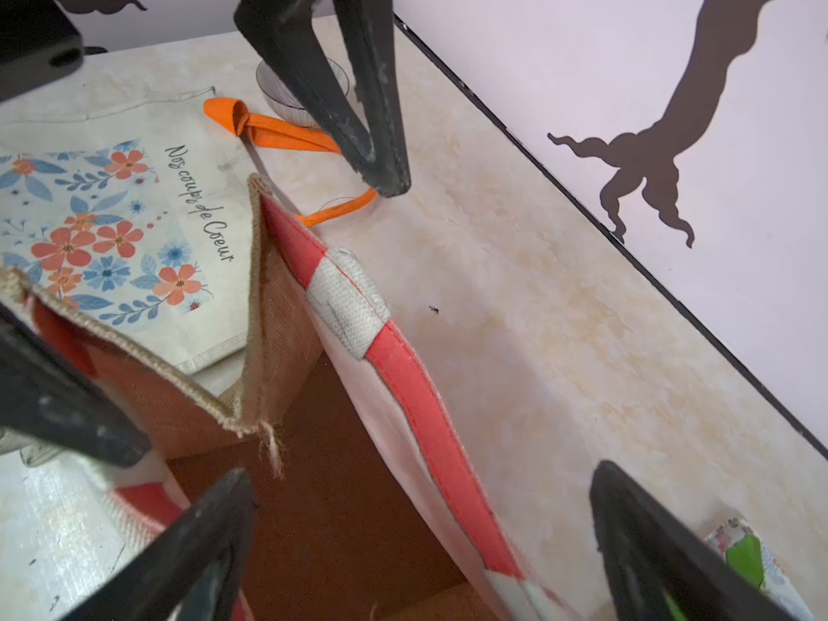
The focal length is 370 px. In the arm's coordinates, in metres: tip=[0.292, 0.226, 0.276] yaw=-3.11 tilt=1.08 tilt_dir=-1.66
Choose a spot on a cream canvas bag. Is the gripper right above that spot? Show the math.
Cream canvas bag: at (105, 227)
Where the gripper would land: (349, 531)
Offset right in the image ≈ -0.276 m
Offset up in the image ≈ 0.236 m
Image right, in the arm's axes = (cos(yaw), sin(yaw)) = (cos(-3.11), sin(-3.11)) = (-1.000, -0.032)
Image up, in the arm's axes = (-sin(yaw), cos(yaw)) = (0.032, -1.000)
Move = offset right * image right + offset up * image up = -0.276 * (-1.000, -0.032) + 0.236 * (0.032, -1.000) = (0.284, -0.227) m
Goal = tip + move = (0.292, 0.226) + (0.284, -0.227) = (0.576, -0.001) m
Distance to move = sqrt(0.284^2 + (-0.227)^2) = 0.364 m
Lined up (within 0.02 m)? 0.364 >= 0.02, so no
